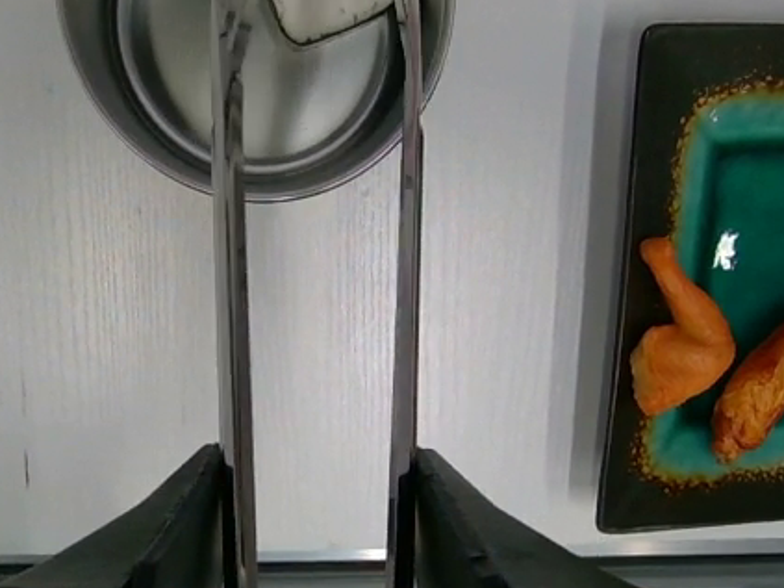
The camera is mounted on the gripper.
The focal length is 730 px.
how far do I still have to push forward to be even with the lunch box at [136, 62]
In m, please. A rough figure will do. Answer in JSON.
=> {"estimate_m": 0.18}
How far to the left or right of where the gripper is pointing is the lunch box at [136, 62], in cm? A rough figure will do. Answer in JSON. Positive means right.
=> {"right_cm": -7}
